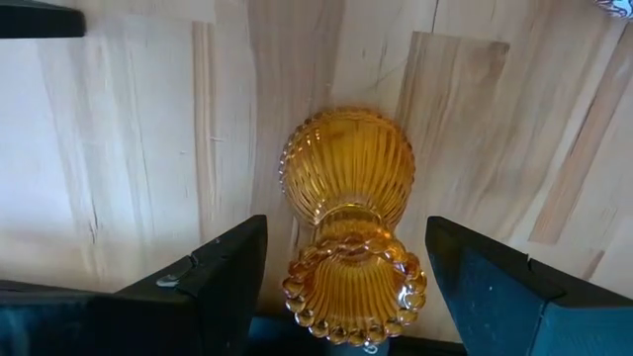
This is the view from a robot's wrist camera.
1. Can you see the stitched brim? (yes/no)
no
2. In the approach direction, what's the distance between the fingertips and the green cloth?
green cloth not found
